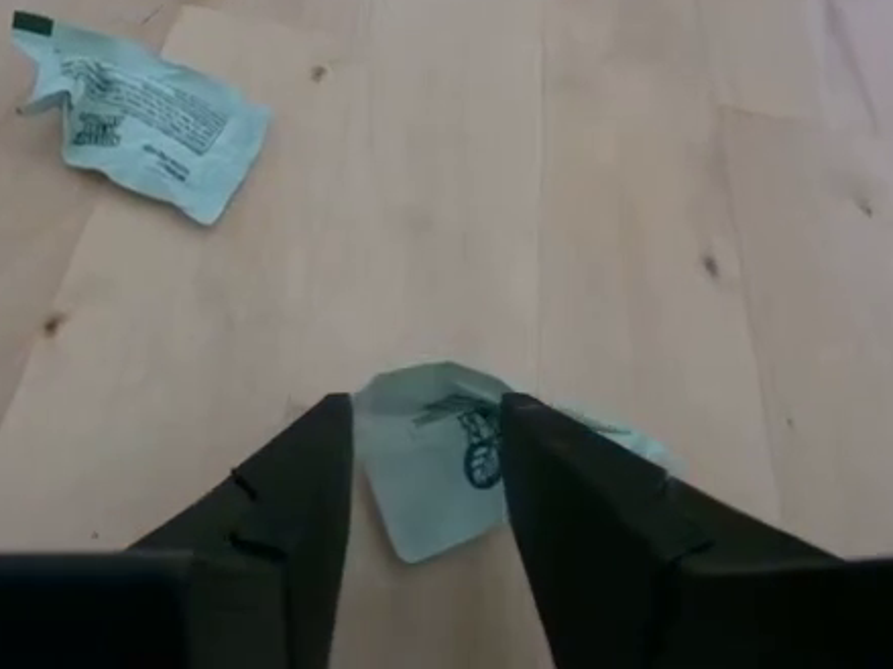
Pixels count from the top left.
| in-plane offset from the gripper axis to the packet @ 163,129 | Left 5.2 cm, up 4.2 cm |
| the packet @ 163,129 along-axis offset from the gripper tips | 4.6 cm |
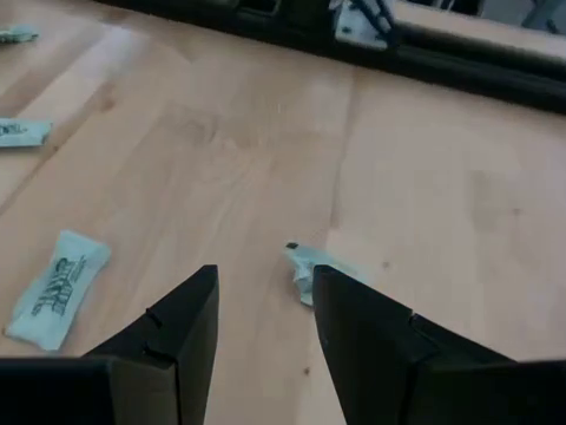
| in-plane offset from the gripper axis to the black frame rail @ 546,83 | Right 28.2 cm, up 4.7 cm |
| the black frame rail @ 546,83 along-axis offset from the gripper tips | 27.3 cm |
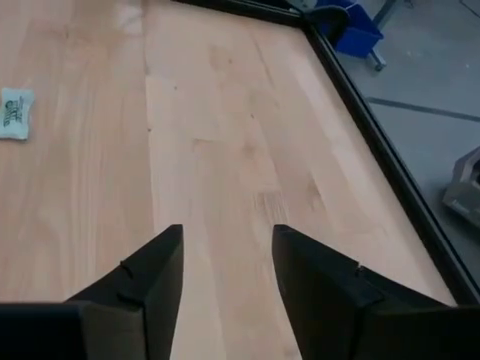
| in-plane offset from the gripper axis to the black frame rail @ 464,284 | Right 25.8 cm, down 15.4 cm |
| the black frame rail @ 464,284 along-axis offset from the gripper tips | 16.9 cm |
